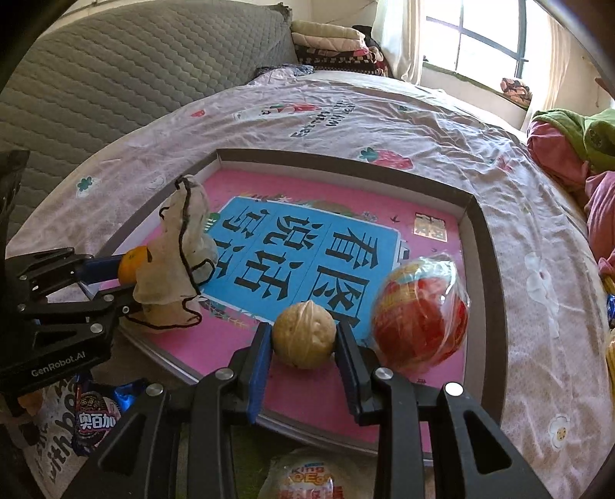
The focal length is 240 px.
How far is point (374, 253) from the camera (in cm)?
17.4
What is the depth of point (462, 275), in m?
0.156
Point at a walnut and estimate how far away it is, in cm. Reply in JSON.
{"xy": [305, 335], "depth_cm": 11.0}
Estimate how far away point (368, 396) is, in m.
0.071
